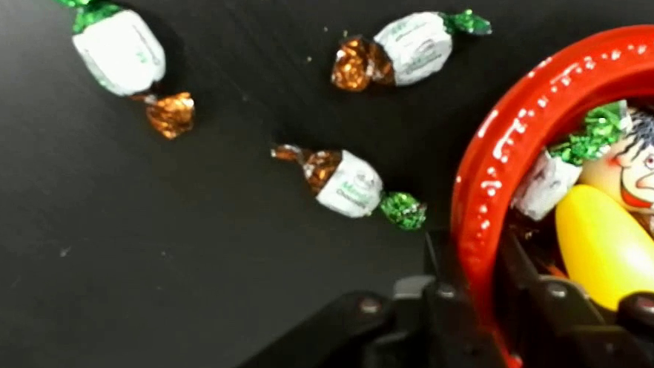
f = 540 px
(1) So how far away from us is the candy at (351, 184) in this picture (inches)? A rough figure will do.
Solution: Estimated at 8 in.
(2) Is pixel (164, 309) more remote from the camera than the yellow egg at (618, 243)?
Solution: yes
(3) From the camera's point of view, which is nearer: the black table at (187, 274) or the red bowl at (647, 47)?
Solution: The red bowl is in front.
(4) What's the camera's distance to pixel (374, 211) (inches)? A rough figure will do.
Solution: About 9 in.
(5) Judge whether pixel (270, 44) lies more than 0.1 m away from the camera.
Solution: yes
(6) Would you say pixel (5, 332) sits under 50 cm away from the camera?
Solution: yes
